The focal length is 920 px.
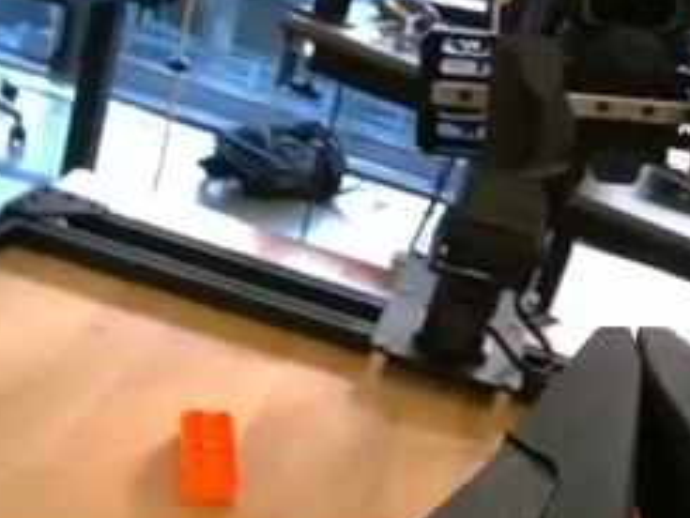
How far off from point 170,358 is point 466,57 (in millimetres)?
371

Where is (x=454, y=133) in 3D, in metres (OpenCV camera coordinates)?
(0.054, -0.061, 0.443)

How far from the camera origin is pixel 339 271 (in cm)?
87.2

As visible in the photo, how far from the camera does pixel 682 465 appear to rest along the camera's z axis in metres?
0.074

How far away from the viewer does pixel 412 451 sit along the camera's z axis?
675 mm

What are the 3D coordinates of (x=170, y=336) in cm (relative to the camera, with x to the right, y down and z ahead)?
(-12.6, 5.8, 74.0)

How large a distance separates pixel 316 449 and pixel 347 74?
0.678 meters

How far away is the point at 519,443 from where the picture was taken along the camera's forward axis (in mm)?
74

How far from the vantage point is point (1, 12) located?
3102 mm

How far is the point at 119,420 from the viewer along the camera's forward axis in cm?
63.6

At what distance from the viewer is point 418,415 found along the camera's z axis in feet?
2.350

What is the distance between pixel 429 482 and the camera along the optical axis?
64.4 cm

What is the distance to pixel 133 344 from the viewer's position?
71.7 centimetres

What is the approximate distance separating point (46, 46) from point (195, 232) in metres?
3.068

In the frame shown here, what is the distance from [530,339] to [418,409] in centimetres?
14.1

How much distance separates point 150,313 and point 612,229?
59.4cm

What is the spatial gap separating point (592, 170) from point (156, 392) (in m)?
0.369

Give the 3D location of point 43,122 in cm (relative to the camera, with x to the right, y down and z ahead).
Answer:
(-99.5, -47.3, 337.4)

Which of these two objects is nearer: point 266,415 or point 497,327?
point 266,415

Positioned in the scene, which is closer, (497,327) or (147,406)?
(147,406)
